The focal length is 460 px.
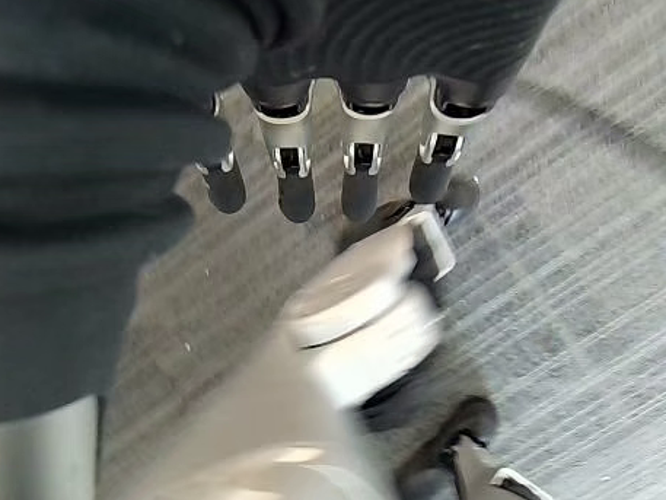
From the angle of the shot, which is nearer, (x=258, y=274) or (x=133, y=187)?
(x=133, y=187)

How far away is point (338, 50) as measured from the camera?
89mm

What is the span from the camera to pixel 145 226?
0.069m

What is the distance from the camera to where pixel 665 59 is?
1.993ft

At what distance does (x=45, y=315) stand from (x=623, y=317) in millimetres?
706

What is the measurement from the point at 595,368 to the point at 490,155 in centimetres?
31.9

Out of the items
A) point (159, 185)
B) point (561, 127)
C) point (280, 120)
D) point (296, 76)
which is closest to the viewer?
point (159, 185)

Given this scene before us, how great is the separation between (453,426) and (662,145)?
45.3cm

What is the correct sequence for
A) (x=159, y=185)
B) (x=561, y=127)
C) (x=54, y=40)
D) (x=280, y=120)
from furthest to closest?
(x=561, y=127) → (x=280, y=120) → (x=159, y=185) → (x=54, y=40)

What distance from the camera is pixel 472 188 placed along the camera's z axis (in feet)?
2.059

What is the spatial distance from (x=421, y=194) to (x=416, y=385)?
0.502 m

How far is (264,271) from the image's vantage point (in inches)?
24.83

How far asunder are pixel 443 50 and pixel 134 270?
69mm

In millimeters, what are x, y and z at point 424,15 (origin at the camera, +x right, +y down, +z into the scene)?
(16, -40, 82)

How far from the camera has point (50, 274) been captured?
6.0 centimetres

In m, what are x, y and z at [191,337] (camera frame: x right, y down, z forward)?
(-0.202, 0.125, 0.646)

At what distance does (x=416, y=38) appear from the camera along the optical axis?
8.7cm

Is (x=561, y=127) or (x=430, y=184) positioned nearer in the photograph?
(x=430, y=184)

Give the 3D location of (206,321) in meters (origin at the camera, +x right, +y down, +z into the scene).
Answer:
(-0.180, 0.101, 0.642)

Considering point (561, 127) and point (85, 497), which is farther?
point (561, 127)

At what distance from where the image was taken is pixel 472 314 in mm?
634

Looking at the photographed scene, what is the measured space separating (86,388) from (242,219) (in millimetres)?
568

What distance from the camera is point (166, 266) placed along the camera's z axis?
25.26 inches
